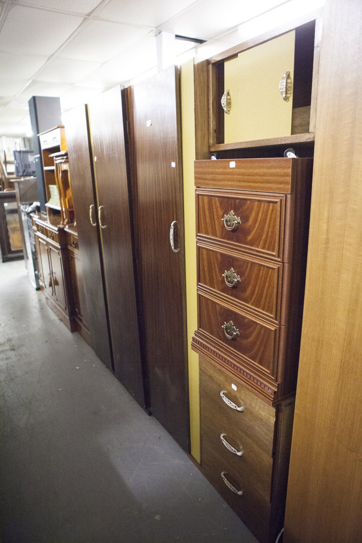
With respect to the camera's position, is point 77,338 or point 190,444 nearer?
point 190,444

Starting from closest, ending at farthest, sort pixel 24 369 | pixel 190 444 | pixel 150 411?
pixel 190 444 → pixel 150 411 → pixel 24 369

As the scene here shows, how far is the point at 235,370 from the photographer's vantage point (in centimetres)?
122

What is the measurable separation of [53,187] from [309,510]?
3485 millimetres

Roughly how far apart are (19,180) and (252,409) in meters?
4.78

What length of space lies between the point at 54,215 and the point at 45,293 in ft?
2.89

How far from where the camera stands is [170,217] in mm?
1525

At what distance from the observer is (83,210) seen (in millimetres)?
2426

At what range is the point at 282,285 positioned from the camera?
985 mm

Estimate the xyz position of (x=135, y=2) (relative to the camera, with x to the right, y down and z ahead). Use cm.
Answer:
(-37, -220, 287)

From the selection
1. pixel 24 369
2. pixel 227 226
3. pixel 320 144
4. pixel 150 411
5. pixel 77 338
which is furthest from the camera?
pixel 77 338

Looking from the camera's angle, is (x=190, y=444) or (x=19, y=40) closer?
(x=190, y=444)

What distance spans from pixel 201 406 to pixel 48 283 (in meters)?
2.71

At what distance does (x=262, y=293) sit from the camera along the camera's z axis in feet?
3.45

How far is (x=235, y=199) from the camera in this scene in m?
1.08

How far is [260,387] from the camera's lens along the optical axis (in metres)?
1.12

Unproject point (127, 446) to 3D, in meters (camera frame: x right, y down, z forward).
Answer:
(-0.29, 0.94, 1.89)

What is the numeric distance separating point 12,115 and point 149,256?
851 cm

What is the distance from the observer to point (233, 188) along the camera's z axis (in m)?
1.09

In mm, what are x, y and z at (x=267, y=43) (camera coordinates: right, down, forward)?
(251, -662, 1019)

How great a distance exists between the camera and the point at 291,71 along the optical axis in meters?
0.98

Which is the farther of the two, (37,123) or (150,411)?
(37,123)

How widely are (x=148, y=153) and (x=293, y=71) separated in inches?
30.5
